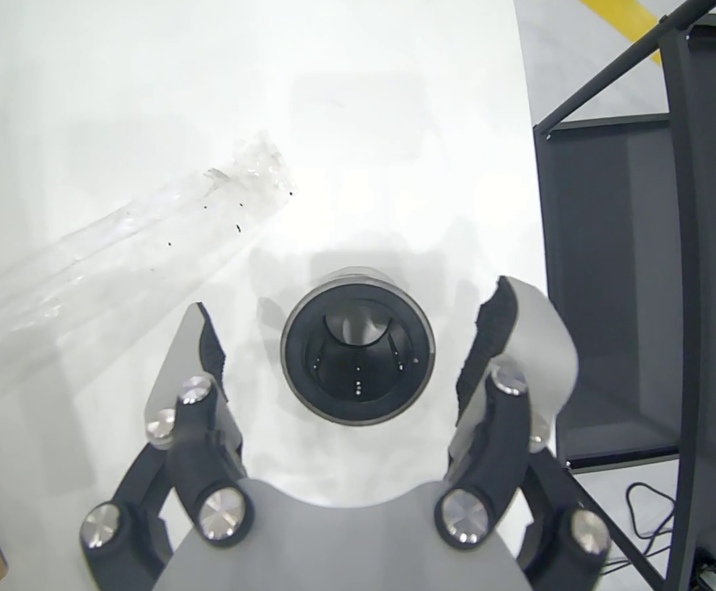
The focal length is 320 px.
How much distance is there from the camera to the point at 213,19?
155 mm

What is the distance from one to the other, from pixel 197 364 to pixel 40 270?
6.63 inches

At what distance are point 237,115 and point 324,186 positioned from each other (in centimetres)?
5.8

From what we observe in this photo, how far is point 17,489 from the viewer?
0.647 ft

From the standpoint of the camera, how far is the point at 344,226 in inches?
6.62

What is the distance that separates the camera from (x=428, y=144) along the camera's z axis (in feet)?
0.53

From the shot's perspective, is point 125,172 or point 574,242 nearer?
point 125,172

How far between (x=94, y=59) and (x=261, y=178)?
4.43 inches

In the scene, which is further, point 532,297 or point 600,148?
point 600,148

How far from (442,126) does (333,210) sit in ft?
0.23

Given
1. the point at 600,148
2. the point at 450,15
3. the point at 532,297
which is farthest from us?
the point at 600,148

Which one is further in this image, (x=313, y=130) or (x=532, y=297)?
(x=313, y=130)

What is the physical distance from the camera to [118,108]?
0.533 feet

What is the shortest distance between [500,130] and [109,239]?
8.57 inches

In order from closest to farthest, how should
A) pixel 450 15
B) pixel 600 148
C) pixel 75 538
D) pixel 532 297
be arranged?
pixel 532 297 < pixel 450 15 < pixel 75 538 < pixel 600 148

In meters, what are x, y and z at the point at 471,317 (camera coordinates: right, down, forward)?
(0.060, 0.012, 0.172)

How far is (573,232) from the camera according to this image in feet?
2.50

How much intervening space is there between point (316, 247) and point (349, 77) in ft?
0.29

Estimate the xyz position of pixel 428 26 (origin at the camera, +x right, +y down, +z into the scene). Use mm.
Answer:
(35, -135, 154)

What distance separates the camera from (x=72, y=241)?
6.81 inches

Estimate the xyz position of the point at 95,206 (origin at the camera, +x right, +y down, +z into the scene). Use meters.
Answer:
(-0.145, -0.049, 0.170)

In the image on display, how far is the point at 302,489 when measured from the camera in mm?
190

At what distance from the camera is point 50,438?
0.626ft
